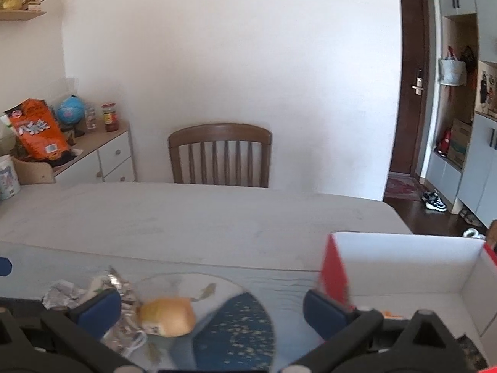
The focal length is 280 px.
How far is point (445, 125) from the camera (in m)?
2.032
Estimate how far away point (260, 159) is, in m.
1.244
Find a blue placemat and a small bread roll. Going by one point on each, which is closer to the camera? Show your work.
Blue placemat: at (235, 331), depth ≈ 34.6 cm
Small bread roll: at (169, 317), depth ≈ 31.4 cm
Comparison: 31.4 < 34.6
Closer to the camera: small bread roll
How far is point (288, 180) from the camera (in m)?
1.333
